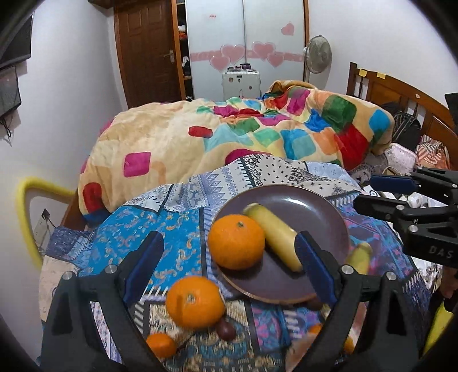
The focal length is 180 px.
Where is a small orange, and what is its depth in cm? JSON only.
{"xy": [236, 240], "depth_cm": 17.0}
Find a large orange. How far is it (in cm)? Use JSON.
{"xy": [194, 304], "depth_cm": 13.4}
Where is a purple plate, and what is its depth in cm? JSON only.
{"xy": [268, 282], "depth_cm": 17.8}
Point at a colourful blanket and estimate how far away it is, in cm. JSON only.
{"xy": [153, 145], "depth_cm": 50.5}
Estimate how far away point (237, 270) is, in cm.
18.9
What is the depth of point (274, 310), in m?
0.155
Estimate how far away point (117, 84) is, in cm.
182.9
